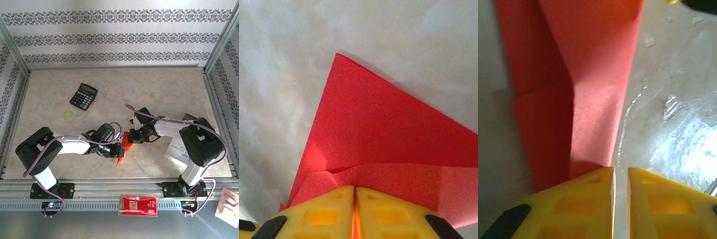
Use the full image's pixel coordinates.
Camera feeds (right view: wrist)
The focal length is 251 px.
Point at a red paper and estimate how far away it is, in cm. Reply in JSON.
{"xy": [579, 48], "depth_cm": 6.9}
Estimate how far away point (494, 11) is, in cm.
6.3
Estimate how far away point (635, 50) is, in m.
0.103
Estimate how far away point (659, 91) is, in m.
0.122
